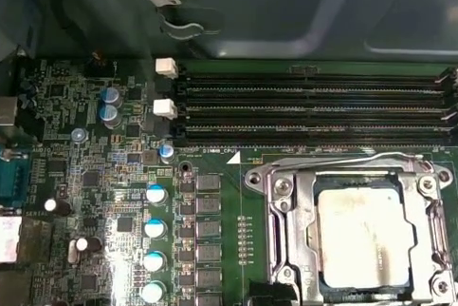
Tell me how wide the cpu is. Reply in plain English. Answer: A gripper closing on the cpu needs an opening of about 46 mm.
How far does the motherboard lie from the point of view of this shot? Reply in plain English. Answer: The scene depth at the motherboard is 172 mm.
